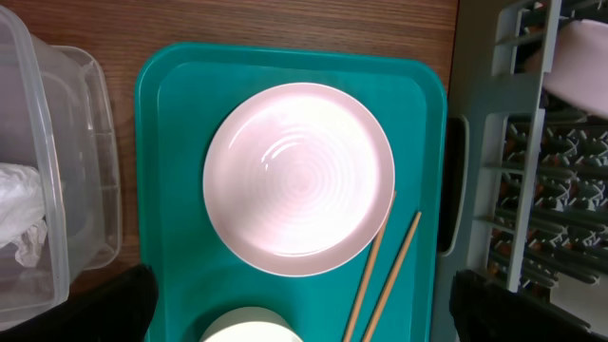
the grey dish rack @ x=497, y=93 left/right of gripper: right
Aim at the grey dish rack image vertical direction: up
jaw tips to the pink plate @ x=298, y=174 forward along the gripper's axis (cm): 20.5
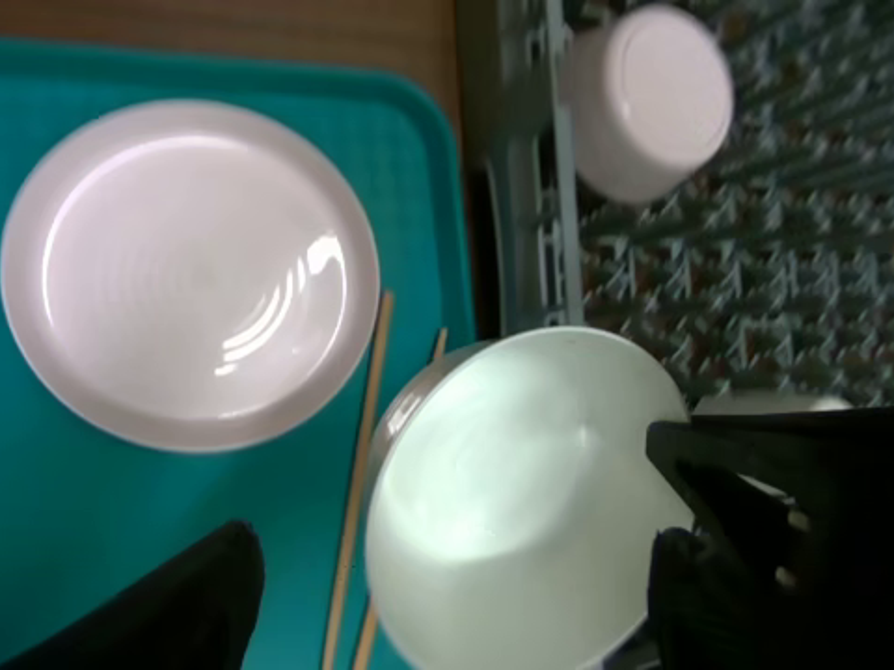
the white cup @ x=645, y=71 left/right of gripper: right
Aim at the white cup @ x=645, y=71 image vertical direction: up
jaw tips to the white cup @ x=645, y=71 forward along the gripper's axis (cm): 31.1
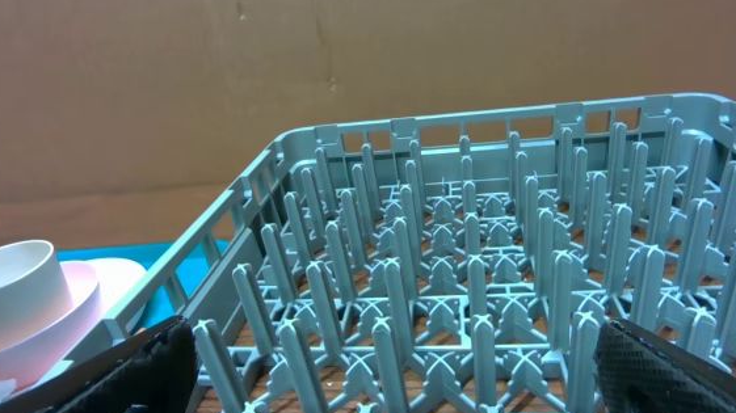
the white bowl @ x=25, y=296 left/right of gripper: left
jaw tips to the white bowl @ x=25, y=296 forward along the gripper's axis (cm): 17.5
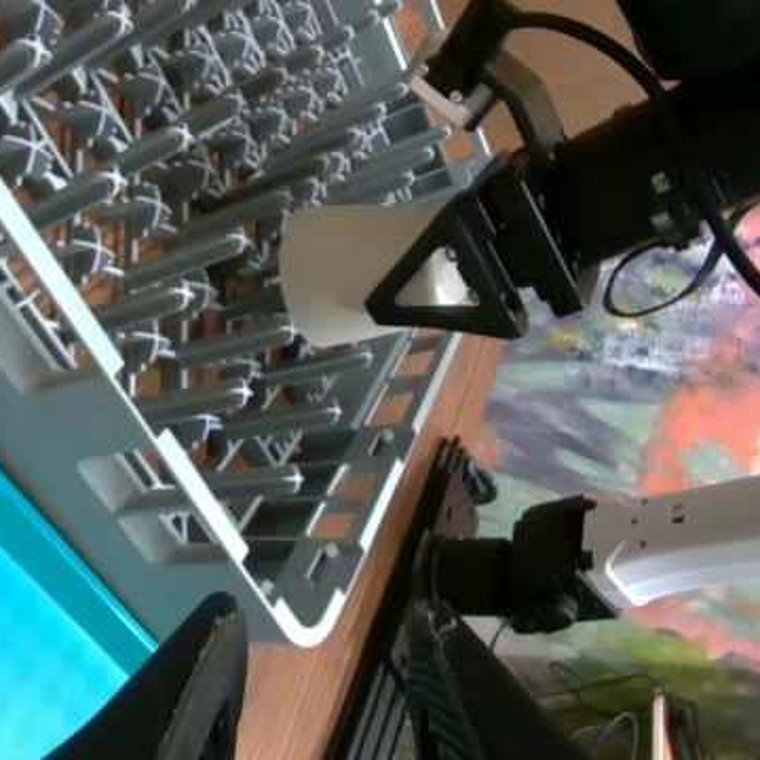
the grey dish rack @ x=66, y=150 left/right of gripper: left
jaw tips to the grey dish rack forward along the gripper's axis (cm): 29.7
